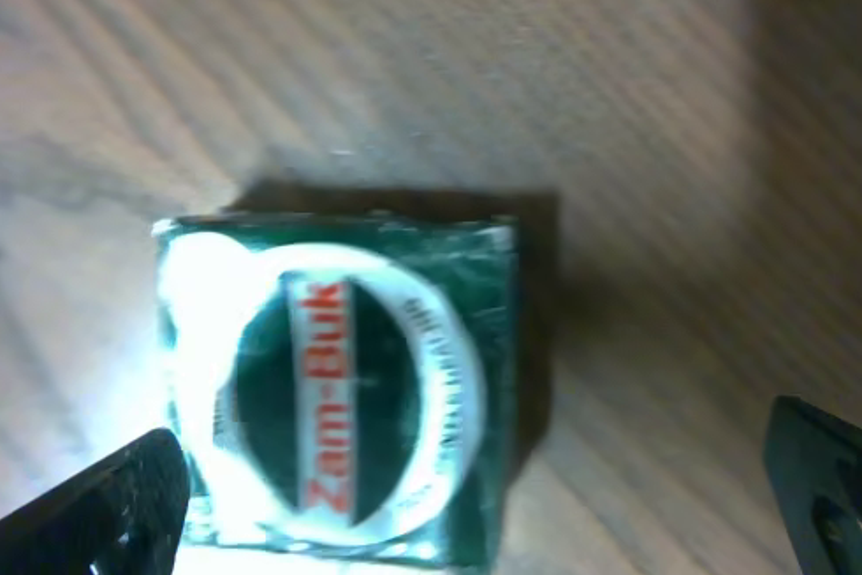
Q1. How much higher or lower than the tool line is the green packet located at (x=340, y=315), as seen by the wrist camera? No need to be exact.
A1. 0.02 m up

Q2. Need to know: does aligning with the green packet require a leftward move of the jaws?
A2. Yes

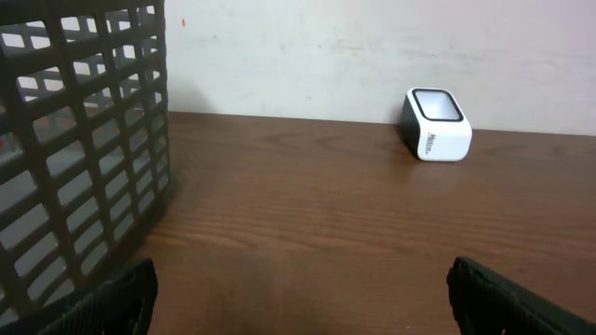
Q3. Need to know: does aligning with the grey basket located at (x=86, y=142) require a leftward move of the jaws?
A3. Yes

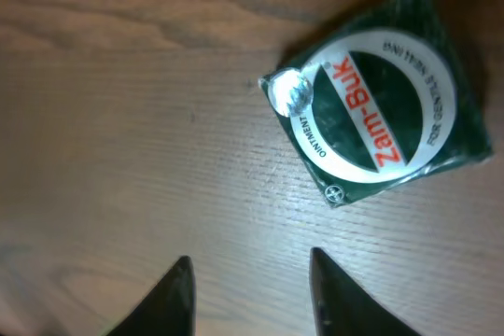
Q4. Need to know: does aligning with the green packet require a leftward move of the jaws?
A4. No

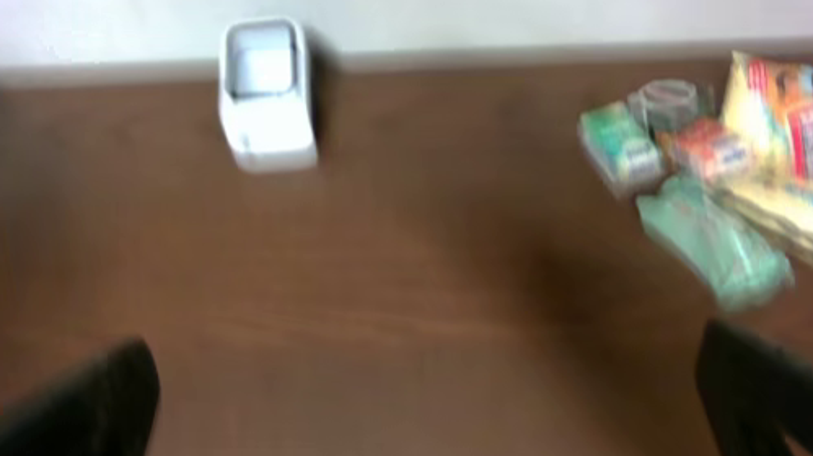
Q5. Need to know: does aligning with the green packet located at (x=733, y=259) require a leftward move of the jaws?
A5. No

